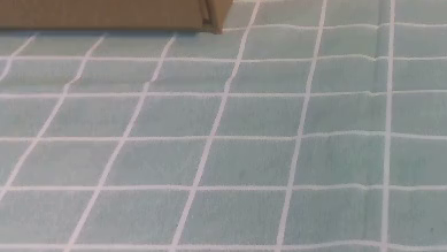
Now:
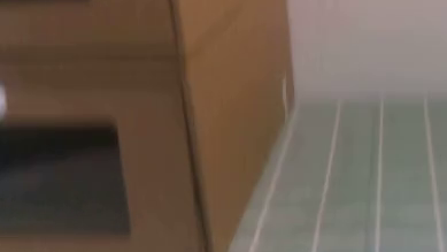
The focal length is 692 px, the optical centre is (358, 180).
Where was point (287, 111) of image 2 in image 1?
out of view
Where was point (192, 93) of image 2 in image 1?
out of view
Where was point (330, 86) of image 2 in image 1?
out of view
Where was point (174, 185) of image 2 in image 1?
out of view
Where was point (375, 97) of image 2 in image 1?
out of view
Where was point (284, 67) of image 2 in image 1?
out of view
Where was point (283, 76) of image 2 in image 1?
out of view
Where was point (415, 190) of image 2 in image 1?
out of view
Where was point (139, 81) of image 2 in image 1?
out of view
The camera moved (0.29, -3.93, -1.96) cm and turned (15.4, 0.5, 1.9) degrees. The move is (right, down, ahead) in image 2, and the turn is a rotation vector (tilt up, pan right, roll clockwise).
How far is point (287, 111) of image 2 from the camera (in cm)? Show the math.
Same point in image 1: out of view, so can't triangulate
Depth by eye ≈ 76.0 cm
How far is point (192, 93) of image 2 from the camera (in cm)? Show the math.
Same point in image 1: out of view, so can't triangulate
Depth by eye ≈ 43.2 cm
